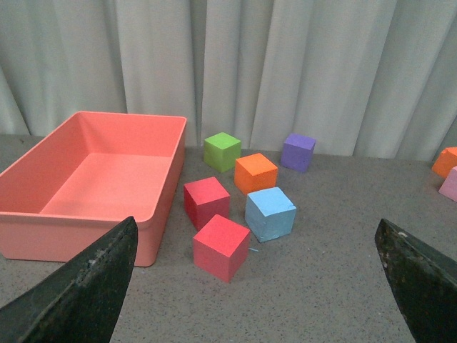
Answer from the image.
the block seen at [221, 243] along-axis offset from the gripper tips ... 209 millimeters
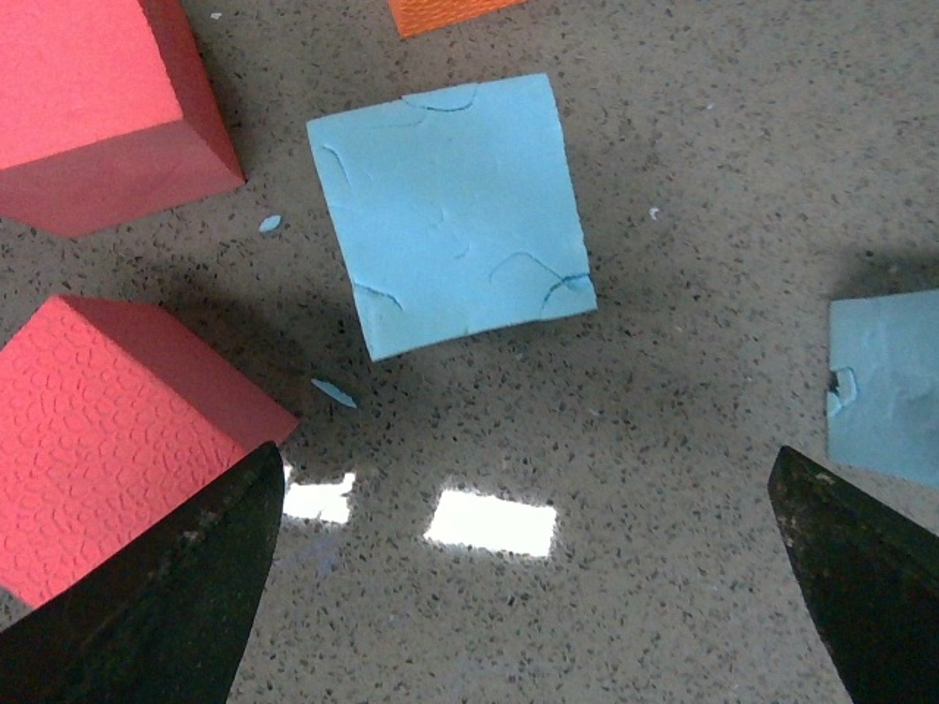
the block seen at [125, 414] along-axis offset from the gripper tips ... 30 millimeters
